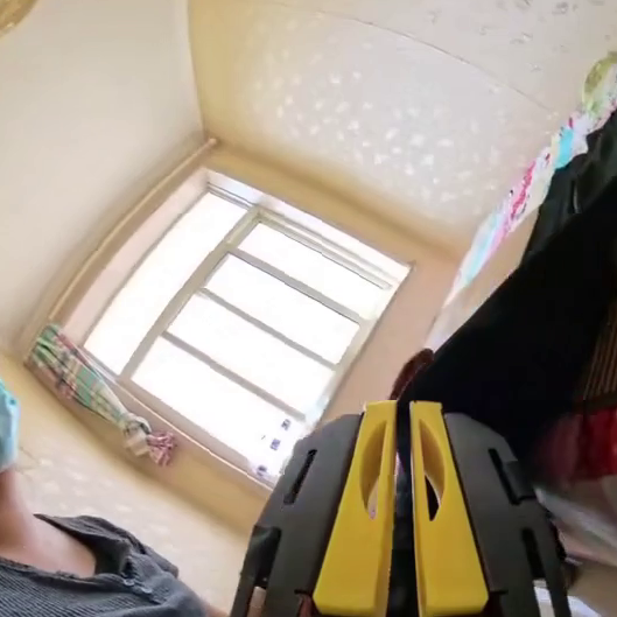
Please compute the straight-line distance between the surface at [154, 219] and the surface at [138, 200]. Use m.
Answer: Roughly 0.23 meters.
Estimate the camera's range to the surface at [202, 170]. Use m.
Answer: Roughly 2.86 meters.
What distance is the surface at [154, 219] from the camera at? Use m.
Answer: Roughly 2.69 meters.
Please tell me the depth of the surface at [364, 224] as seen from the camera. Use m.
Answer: Roughly 2.49 meters.
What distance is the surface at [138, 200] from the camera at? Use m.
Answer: Roughly 2.63 meters.
